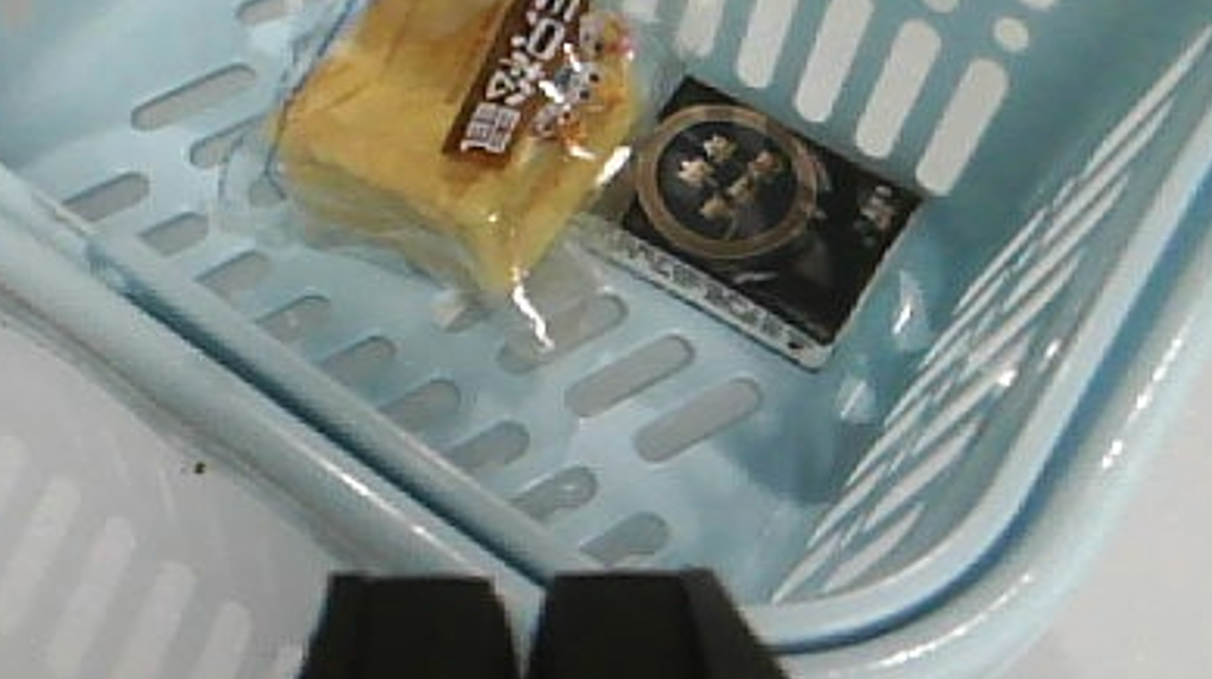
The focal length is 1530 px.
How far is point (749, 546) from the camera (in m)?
0.39
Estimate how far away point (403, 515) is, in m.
0.21
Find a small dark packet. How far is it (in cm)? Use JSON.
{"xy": [730, 210], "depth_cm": 40.8}
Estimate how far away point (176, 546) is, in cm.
39.6
